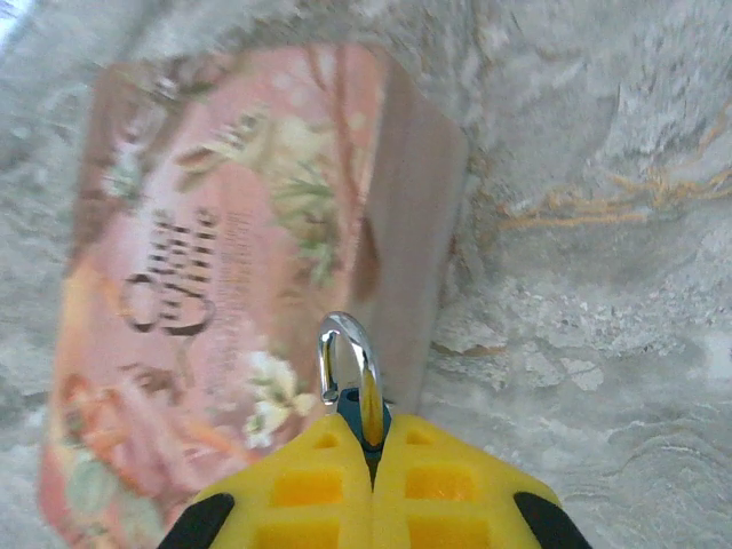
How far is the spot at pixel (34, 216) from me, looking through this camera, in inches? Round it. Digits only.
17
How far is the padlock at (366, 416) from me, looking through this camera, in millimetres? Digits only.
85
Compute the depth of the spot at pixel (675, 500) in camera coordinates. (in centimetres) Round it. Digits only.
17
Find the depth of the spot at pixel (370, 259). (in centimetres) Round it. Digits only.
15
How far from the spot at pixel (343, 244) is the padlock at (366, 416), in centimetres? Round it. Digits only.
7
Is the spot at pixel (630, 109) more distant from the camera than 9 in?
no
